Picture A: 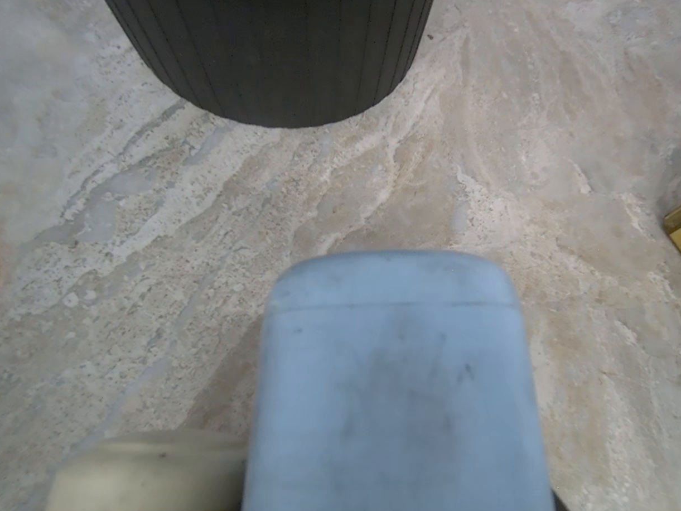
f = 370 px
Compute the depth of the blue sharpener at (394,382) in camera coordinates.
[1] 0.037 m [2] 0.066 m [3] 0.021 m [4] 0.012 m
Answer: [2] 0.066 m
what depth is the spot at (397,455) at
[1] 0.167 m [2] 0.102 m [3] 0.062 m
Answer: [3] 0.062 m
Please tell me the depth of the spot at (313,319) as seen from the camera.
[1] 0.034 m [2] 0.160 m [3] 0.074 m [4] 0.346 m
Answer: [3] 0.074 m
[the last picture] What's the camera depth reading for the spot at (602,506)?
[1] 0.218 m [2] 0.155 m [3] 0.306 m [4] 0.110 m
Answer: [2] 0.155 m
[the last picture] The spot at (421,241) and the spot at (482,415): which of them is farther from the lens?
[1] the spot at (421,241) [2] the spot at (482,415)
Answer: [1] the spot at (421,241)
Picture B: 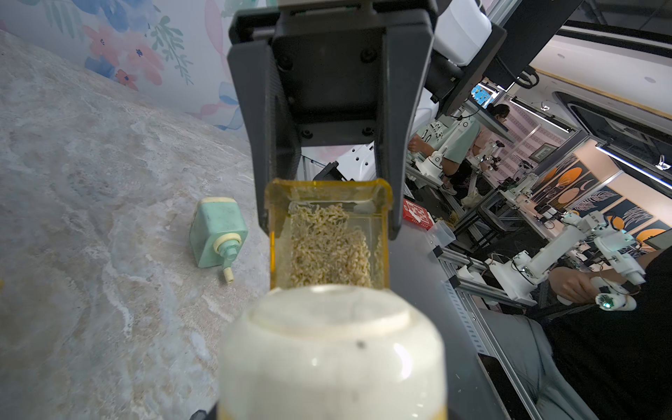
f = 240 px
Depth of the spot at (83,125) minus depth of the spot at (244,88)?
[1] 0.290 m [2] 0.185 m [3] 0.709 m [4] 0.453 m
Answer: [1] 0.290 m
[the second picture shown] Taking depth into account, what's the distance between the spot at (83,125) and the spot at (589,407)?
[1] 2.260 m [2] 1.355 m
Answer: [2] 1.355 m
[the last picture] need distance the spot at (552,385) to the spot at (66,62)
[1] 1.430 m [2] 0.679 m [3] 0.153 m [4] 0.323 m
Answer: [1] 1.430 m
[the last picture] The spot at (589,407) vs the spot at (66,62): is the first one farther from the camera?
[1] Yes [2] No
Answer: [1] Yes
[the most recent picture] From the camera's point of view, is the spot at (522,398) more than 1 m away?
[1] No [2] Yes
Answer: [1] No
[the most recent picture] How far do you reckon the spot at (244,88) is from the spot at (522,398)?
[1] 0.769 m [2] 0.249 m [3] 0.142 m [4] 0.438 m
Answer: [1] 0.769 m
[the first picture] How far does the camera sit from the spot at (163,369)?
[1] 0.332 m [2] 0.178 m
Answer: [2] 0.178 m
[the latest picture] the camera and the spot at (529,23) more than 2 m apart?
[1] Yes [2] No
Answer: [2] No
